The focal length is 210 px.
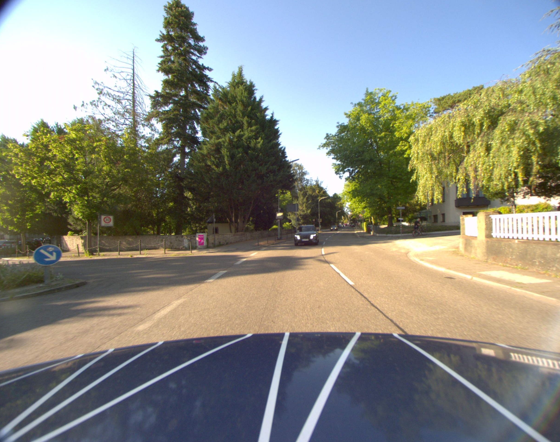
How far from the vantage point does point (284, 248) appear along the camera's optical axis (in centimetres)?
1643

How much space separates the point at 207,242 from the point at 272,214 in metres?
16.1

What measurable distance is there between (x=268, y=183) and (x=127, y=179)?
10.5m

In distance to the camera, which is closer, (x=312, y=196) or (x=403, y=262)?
(x=403, y=262)

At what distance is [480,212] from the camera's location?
65.5 feet

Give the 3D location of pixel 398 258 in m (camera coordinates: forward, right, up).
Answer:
(10.31, 6.02, -1.88)

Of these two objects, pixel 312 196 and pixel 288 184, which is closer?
pixel 288 184

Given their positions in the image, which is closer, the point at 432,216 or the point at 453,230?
the point at 453,230

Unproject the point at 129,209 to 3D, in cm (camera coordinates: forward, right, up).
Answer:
(1963, -1358, 104)

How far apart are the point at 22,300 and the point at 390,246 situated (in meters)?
17.6

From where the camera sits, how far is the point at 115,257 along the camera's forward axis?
1549 centimetres

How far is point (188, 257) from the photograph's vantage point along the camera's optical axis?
45.2 feet

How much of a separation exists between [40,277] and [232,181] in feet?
42.5

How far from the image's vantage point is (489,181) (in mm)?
5767

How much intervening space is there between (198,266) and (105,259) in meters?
10.5

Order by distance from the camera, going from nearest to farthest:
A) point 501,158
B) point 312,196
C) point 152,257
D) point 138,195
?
point 501,158
point 152,257
point 138,195
point 312,196

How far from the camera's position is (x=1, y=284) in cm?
625

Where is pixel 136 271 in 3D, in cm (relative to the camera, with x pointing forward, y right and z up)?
(952, -638, -225)

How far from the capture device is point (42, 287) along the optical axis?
686cm

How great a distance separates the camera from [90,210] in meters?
16.9

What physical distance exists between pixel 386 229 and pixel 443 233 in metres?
7.72

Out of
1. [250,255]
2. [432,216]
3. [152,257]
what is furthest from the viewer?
[432,216]

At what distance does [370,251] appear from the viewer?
12791 mm
